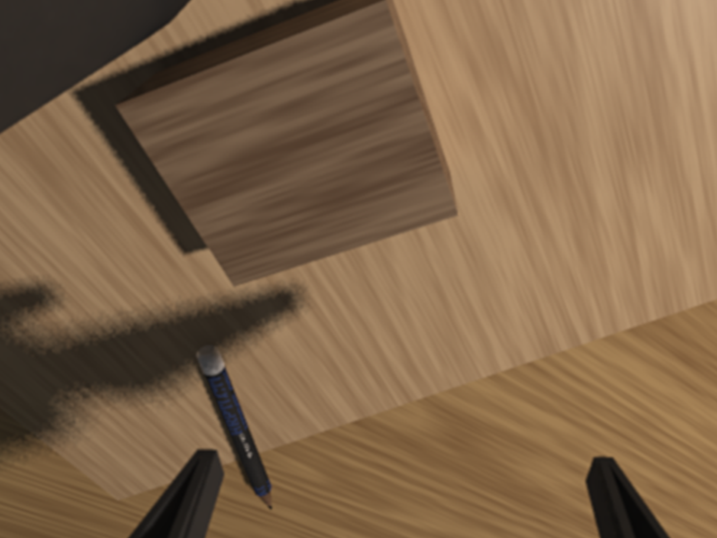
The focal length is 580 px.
how far in front of the tool tip is the block at (299, 138), along the approach
(Unit: millimetres) Around 59 mm forward.
Operator check: the block at (299, 138) left or right of TCP? Looks like left.
How much do the fingers need to go left or right to get in line with the pen (millimetres)? From here, 63 mm left.
